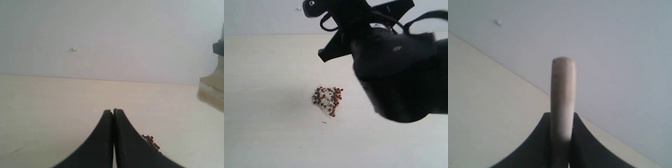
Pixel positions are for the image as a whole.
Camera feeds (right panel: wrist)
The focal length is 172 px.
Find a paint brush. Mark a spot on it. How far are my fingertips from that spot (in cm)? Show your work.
Where the fingertips would meet: at (558, 123), depth ≈ 12.0 cm
Paint brush: at (563, 88), depth ≈ 7.4 cm
Ahead = object depth - fingertip depth = 7.4 - 12.0 = -4.6 cm
Right of the fingertips ≈ 0.2 cm
Down from the fingertips ≈ -2.7 cm
Straight-line distance = √(ahead² + right² + down²) = √((-4.6)² + 0.2² + (-2.7)²) = 5.3 cm
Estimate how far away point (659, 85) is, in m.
0.514
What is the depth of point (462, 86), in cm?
44.7
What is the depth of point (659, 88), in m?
0.519
